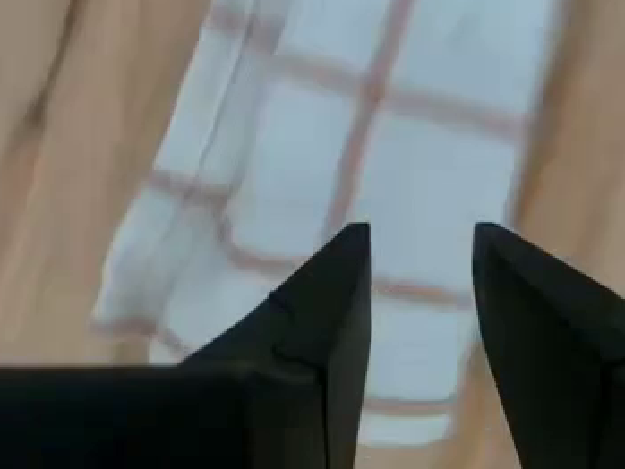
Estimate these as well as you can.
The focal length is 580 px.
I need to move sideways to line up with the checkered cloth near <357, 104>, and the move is 18 millimetres left.
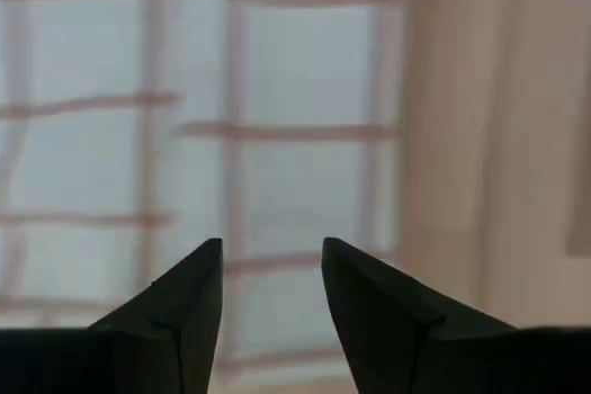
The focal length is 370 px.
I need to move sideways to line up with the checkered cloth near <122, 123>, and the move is 69 millimetres left.
